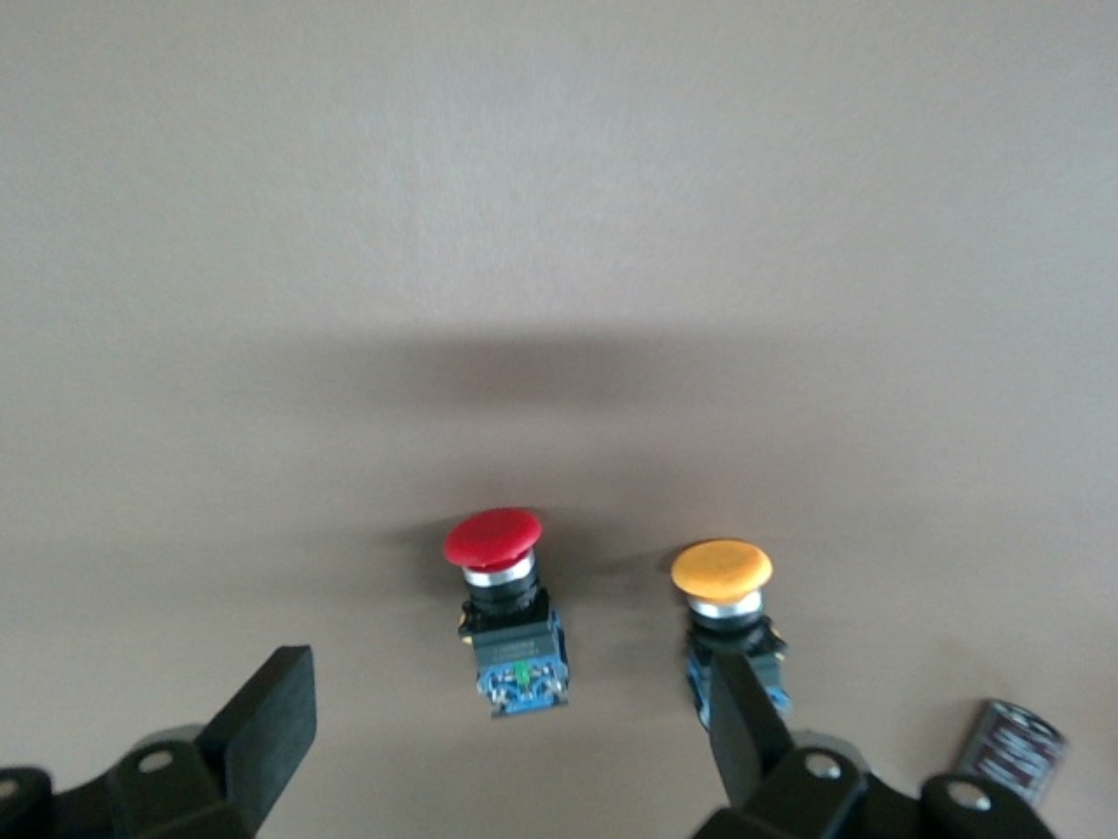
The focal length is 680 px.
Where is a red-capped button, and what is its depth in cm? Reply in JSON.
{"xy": [491, 540], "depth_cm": 26.2}
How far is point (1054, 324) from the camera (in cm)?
27.5
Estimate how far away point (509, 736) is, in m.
0.307
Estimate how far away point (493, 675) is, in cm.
26.7
